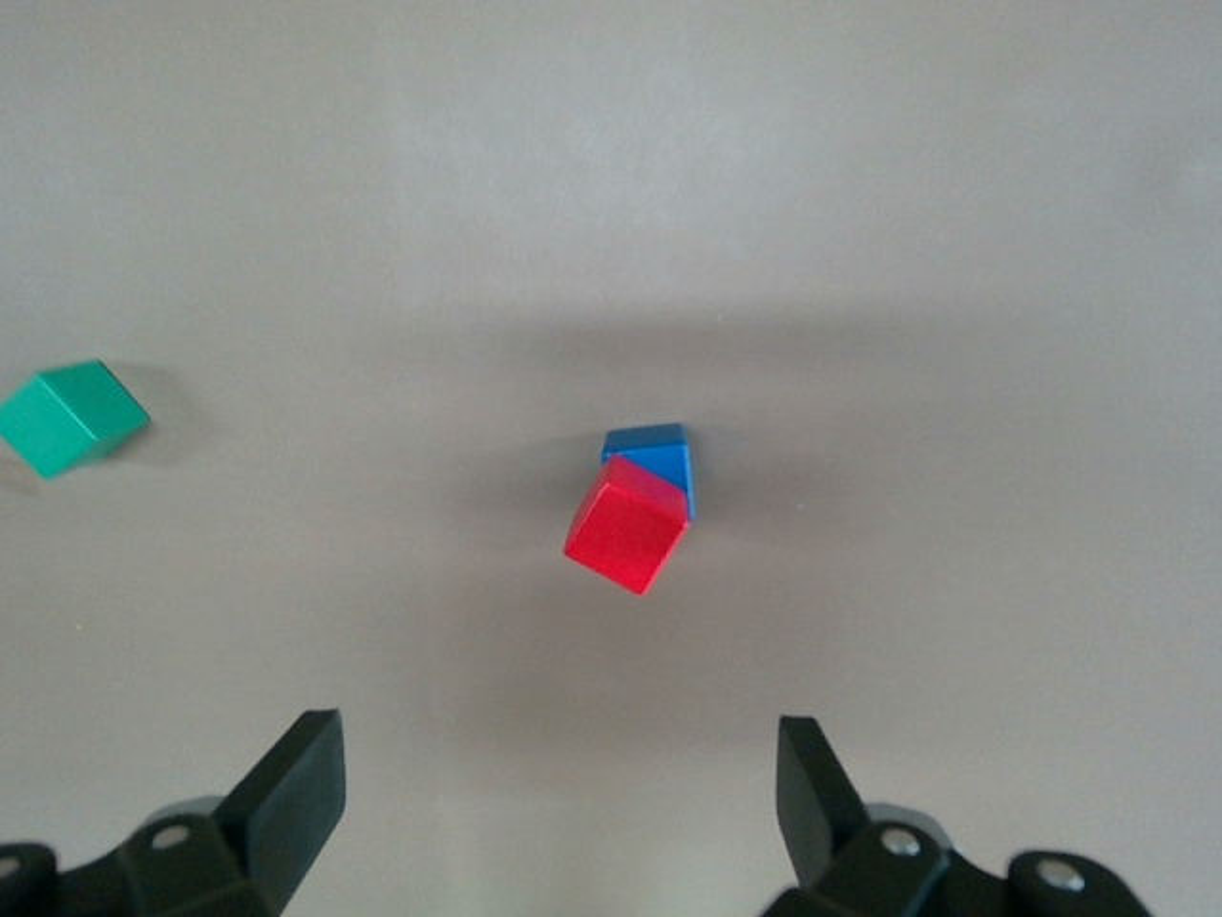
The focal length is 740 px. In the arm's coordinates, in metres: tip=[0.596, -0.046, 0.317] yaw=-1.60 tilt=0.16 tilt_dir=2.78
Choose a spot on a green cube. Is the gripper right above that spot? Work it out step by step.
Green cube: pixel (73, 415)
Where the gripper would land: (617, 434)
Gap right in the image: about -0.320 m
Gap up in the image: about 0.018 m
Image right, in the arm's axes = (cos(yaw), sin(yaw)) = (cos(-1.60), sin(-1.60)) = (-0.029, -1.000)
Image up, in the arm's axes = (-sin(yaw), cos(yaw)) = (1.000, -0.029)
Move = gap right * image right + gap up * image up = -0.320 * (-0.029, -1.000) + 0.018 * (1.000, -0.029) = (0.027, 0.319) m
Goal = tip + move = (0.596, -0.046) + (0.027, 0.319) = (0.623, 0.273) m
Distance to move = sqrt(0.027^2 + 0.319^2) = 0.320 m
Lined up (within 0.02 m)? 0.320 >= 0.02, so no
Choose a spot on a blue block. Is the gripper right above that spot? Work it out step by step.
Blue block: pixel (659, 447)
Where the gripper would land: (617, 434)
Gap right in the image: about 0.025 m
Gap up in the image: about -0.002 m
Image right, in the arm's axes = (cos(yaw), sin(yaw)) = (cos(-1.60), sin(-1.60)) = (-0.029, -1.000)
Image up, in the arm's axes = (-sin(yaw), cos(yaw)) = (1.000, -0.029)
Move = gap right * image right + gap up * image up = 0.025 * (-0.029, -1.000) + (-0.002) * (1.000, -0.029) = (-0.003, -0.025) m
Goal = tip + move = (0.596, -0.046) + (-0.003, -0.025) = (0.593, -0.071) m
Distance to move = sqrt((-0.003)^2 + (-0.025)^2) = 0.025 m
Lined up (within 0.02 m)? 0.025 >= 0.02, so no
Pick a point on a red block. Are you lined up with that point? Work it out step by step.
Red block: pixel (631, 524)
Where the gripper would land: (617, 434)
Gap right in the image: about 0.009 m
Gap up in the image: about -0.032 m
Image right, in the arm's axes = (cos(yaw), sin(yaw)) = (cos(-1.60), sin(-1.60)) = (-0.029, -1.000)
Image up, in the arm's axes = (-sin(yaw), cos(yaw)) = (1.000, -0.029)
Move = gap right * image right + gap up * image up = 0.009 * (-0.029, -1.000) + (-0.032) * (1.000, -0.029) = (-0.032, -0.008) m
Goal = tip + move = (0.596, -0.046) + (-0.032, -0.008) = (0.564, -0.054) m
Distance to move = sqrt((-0.032)^2 + (-0.008)^2) = 0.033 m
Lined up (within 0.02 m)? 0.033 >= 0.02, so no
